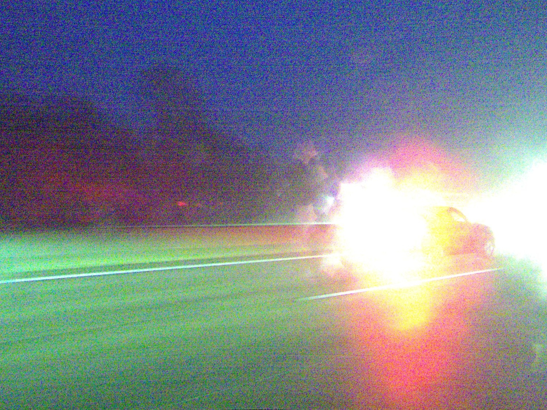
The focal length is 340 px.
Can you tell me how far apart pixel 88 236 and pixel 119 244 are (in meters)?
0.78

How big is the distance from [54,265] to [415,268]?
8946mm

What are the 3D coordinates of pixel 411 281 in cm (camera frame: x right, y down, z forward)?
(289, 154, 718)

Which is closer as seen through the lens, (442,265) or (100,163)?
(442,265)

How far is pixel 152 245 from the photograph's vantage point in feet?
31.2

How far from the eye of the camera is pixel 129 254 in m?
9.03

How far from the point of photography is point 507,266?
933cm

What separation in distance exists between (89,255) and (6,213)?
32050 mm

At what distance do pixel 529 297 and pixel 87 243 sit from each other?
968 cm

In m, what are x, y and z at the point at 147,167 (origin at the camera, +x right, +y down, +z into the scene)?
(-14.79, -4.28, 39.07)

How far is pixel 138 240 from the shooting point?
30.5ft

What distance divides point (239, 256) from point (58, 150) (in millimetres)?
30464

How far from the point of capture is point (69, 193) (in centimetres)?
3306

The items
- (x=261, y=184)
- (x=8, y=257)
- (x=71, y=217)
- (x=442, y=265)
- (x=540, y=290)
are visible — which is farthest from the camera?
(x=261, y=184)

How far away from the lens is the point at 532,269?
8890 millimetres

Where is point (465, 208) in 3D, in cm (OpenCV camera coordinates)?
(2430, 44, 4362)

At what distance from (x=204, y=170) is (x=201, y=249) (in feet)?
104

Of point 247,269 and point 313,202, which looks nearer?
point 247,269

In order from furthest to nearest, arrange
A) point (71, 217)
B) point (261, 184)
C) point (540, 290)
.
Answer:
point (261, 184) → point (71, 217) → point (540, 290)

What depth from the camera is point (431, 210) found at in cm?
3961

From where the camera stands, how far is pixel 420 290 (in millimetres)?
6432

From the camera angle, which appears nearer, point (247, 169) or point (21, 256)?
point (21, 256)

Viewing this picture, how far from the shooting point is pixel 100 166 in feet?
116
